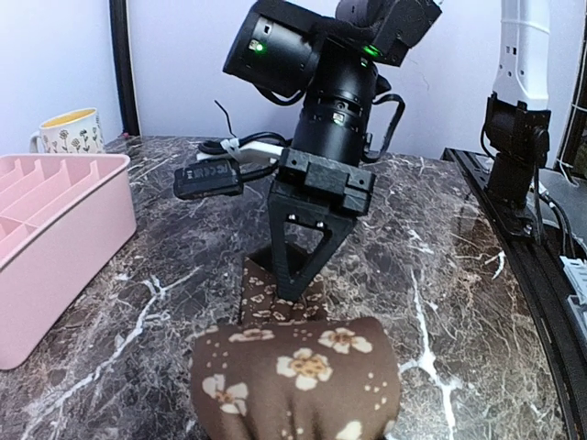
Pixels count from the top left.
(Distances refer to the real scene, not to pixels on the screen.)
**Question:** What distance separates pixel [528, 34] from pixel [64, 298]? Tell me briefly.
**Answer:** Close to 53.3 centimeters.

**Question:** Would you say pixel [118, 96] is behind pixel [528, 34], depth-wise, from the camera's view? Write 1 for yes and 0 for no.
**Answer:** 1

**Question:** Guess how far pixel [459, 58] is from the lens. Tell me briefly.
**Answer:** Approximately 47.8 centimeters.

**Question:** Between pixel [158, 36] and pixel [202, 240], how far is it? Tell me briefly.
**Answer:** The distance is about 55.1 centimeters.

**Question:** Checking: how far is pixel [231, 223] from my camera right now? Tell me briefly.
**Answer:** Depth: 34.1 centimeters.

**Question:** Straight-line distance, pixel [231, 223] to pixel [459, 58]? Tell me briefly.
**Answer:** 51.4 centimeters

